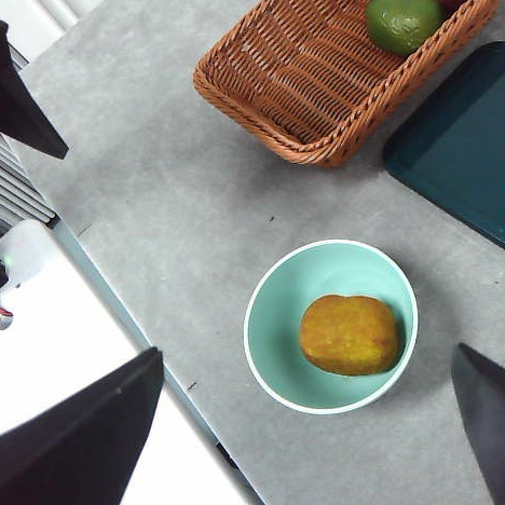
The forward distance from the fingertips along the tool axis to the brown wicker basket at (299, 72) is 42.8 cm.
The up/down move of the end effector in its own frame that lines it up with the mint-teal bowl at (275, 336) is 12.3 cm down.
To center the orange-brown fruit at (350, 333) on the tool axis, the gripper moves 2.8 cm right and 10.1 cm down.
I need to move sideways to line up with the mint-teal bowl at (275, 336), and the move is 2.4 cm left.
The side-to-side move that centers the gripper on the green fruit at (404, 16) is 8.2 cm right.
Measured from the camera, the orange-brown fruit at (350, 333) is 32.5 cm away.
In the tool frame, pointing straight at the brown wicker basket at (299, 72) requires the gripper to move up.
